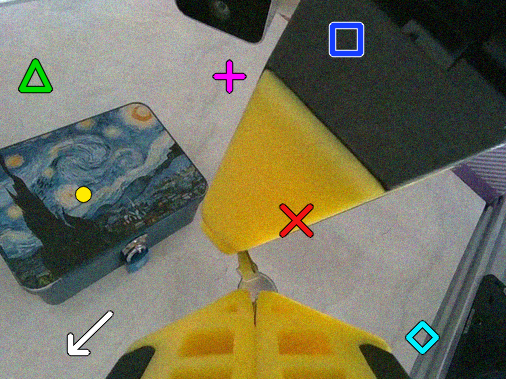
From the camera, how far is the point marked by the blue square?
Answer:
0.065 meters.
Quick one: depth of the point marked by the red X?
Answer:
0.070 meters.
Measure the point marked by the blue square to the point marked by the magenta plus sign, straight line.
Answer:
0.483 meters.
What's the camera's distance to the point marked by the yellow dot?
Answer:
0.281 meters.
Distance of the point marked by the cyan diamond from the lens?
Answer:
0.408 meters.
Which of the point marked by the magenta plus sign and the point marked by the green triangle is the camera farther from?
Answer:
The point marked by the magenta plus sign.
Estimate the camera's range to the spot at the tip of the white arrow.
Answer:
0.287 meters.
